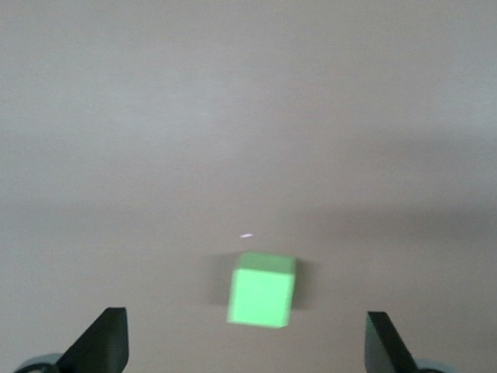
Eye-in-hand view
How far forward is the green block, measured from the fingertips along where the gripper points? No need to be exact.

0.25m

